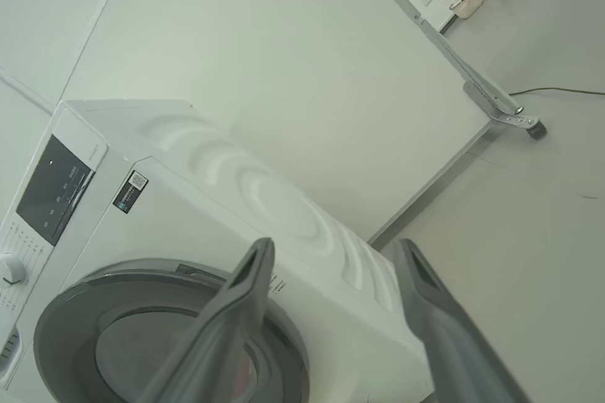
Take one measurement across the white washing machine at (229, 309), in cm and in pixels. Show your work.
True size ≈ 77.9 cm
Edges: (10, 208), (422, 399)
Size in the image = √((422 - 10)² + (399 - 208)²) = 454 px
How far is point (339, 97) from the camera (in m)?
0.919
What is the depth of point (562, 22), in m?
1.164
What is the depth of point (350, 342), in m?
0.549
